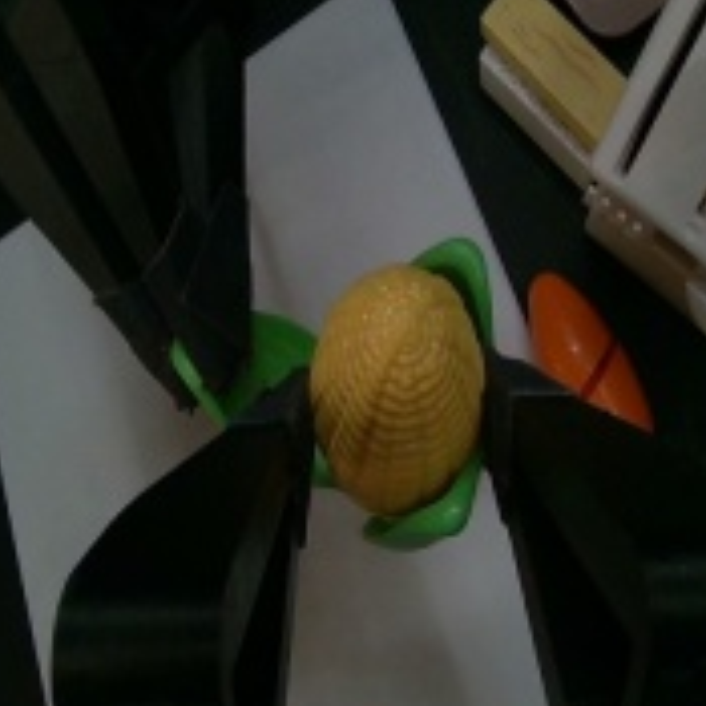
Question: In this picture, how far from the camera is the point at (619, 139)?
[A] 36 cm
[B] 17 cm
Answer: B

Question: How far away from the viewer does the point at (171, 449) sit?
[A] 28 cm
[B] 15 cm
Answer: A

Question: What is the distance between the camera and the point at (417, 38)?
[A] 49 cm
[B] 84 cm
[C] 29 cm
[D] 143 cm
Answer: C

Question: How far into the scene is the point at (42, 413), counting from the camera?
[A] 29 cm
[B] 48 cm
[C] 128 cm
[D] 79 cm
Answer: A

